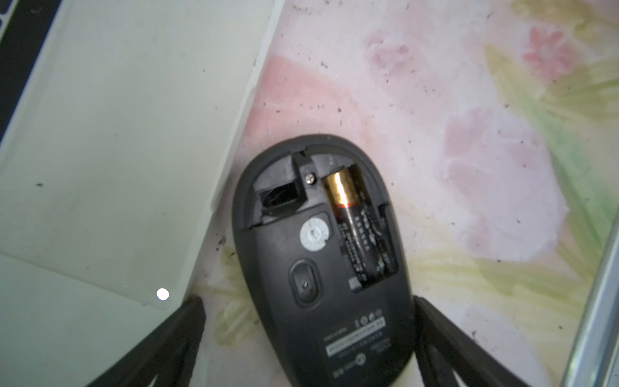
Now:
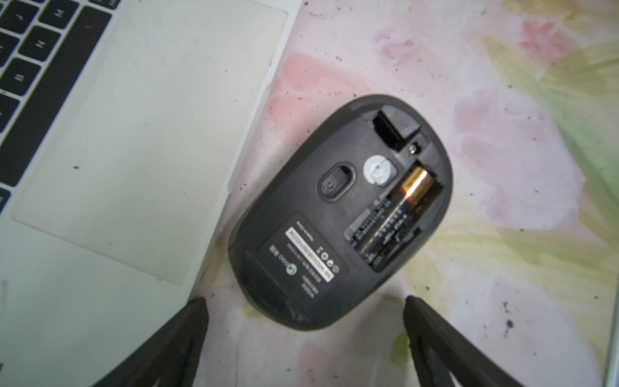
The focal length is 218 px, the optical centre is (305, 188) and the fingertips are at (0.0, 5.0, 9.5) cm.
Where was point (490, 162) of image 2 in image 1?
[476, 189]
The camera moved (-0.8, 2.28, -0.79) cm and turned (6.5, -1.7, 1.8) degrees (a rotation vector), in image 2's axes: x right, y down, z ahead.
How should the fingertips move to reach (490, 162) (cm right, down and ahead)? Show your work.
Same point in image 1: (476, 189)
Lens distortion: small
Without the rotation = (476, 189) rotated by (-6.5, 1.7, -1.8) degrees = (488, 209)
Disparity in y = 209 - 162 = 47 px
Pixels from centre = 209 - 188 = 21 px
Depth = (focal length × move down - pixels from centre × move ahead) / disparity = (218 × 2.28 - 21 × (-0.79)) / 47 = (497.04 - (-16.59)) / 47 = 513.63 / 47 = 10.9 cm
Right of the camera = (x - centre x) × depth / focal length = (490 - 305) × 10.9 / 218 = 9.2 cm
Down from the camera = (y - centre y) × depth / focal length = (162 - 188) × 10.9 / 218 = -1.3 cm
Offset = (right, down, depth) - fingertips = (9.2, -1.3, 10.9) - (0.0, 5.0, 9.5) = (9.2, -6.3, 1.4) cm
Is that point where the fingertips would close? no
